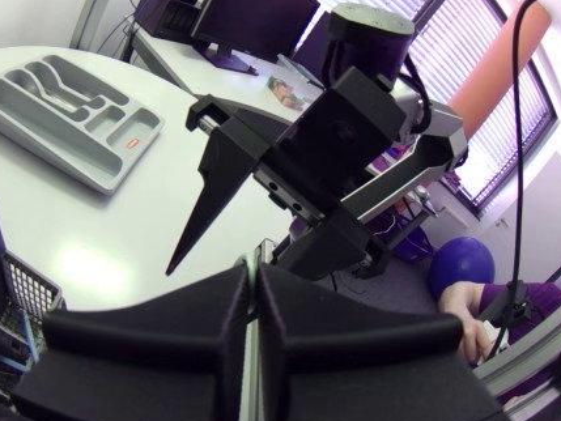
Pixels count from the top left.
Quick one: the organizer at 69,102 nearer the lens than the point at 459,56? Yes or no?

Yes

How do the point at 467,378 and the point at 259,211 compare, which is closer to the camera? Answer in a sentence.

The nearer one is the point at 467,378.

Compare the depth of the point at 501,239 and the point at 102,277; which is closer to the camera? Answer in a sentence.

The point at 102,277 is nearer.

Compute the depth of the point at 54,285 in camera coordinates. Tell me briefly.

Roughly 186 millimetres from the viewpoint.

Taking depth into account, what's the distance between the point at 102,277 and the organizer at 69,102? Tell me briefly.

approx 417 millimetres

Camera-to-point at 318,24 range? Answer in a sentence.

I'd say 1398 millimetres.

